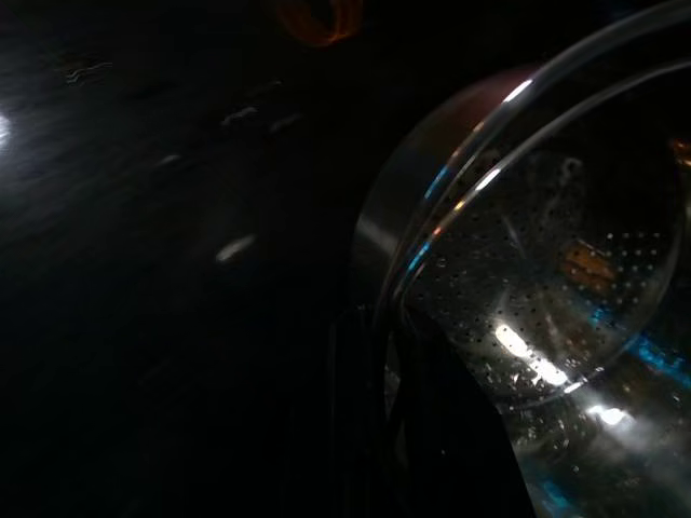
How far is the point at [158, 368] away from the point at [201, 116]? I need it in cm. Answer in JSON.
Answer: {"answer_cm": 11.3}
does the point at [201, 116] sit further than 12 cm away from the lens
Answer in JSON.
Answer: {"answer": true}
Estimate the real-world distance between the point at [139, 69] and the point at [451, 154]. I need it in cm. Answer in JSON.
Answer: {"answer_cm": 16.1}
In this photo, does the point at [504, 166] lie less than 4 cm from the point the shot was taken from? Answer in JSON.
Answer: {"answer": false}
